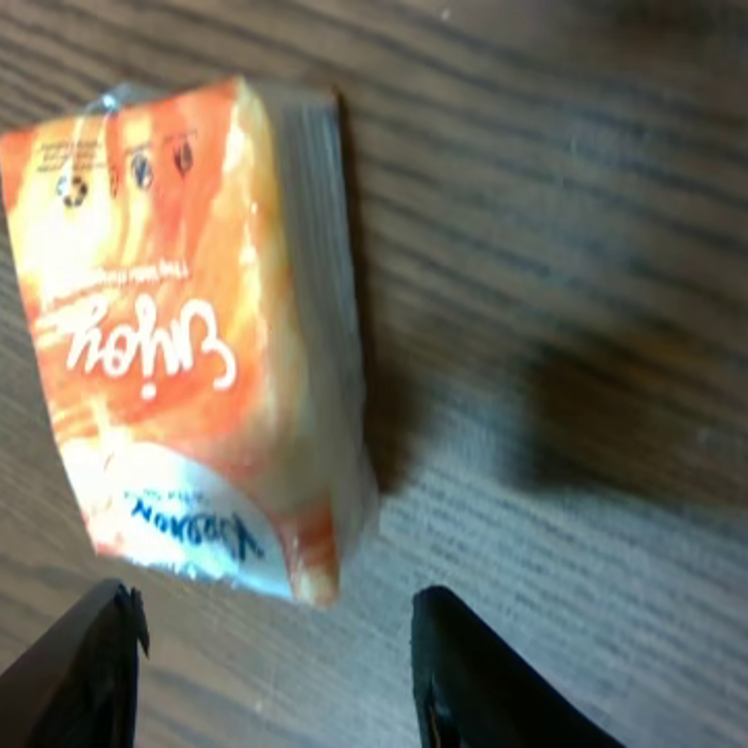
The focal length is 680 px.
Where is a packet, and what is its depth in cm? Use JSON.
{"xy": [175, 198], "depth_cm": 8.7}
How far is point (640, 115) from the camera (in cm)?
8.5
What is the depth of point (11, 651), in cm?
20.8
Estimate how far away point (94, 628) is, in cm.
7.5
